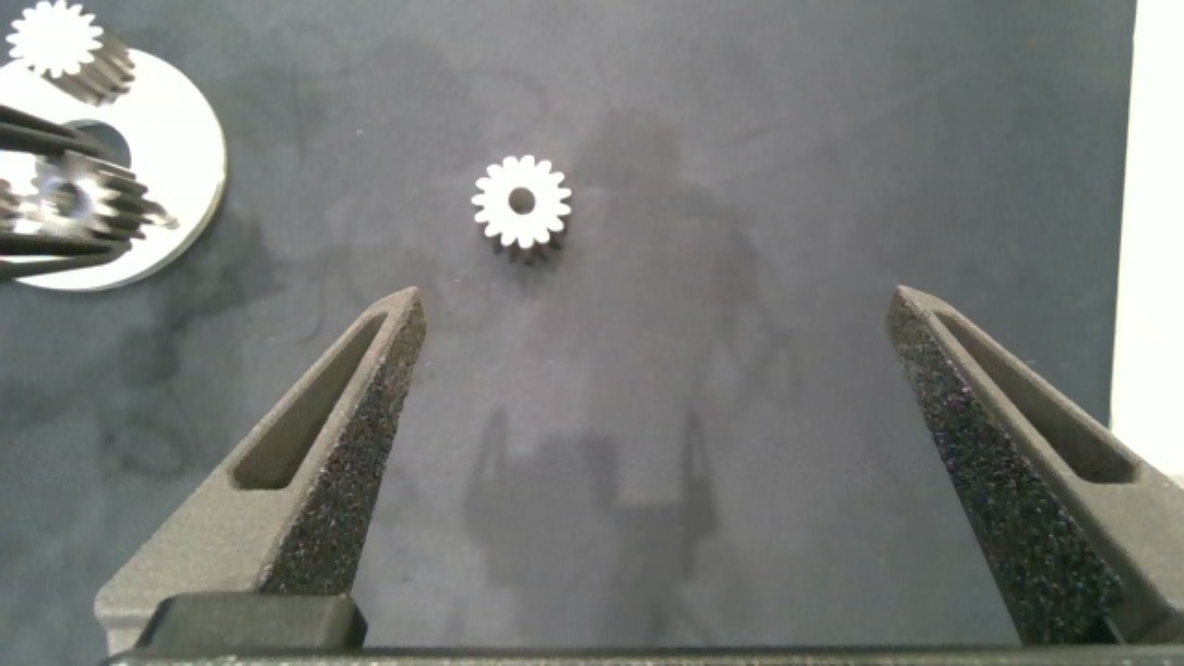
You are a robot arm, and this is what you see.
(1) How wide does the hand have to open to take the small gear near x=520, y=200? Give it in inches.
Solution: ~1.8 inches
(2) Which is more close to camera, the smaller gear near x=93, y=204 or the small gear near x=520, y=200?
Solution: The smaller gear
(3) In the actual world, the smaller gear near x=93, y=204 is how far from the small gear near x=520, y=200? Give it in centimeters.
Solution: ~18.9 centimeters
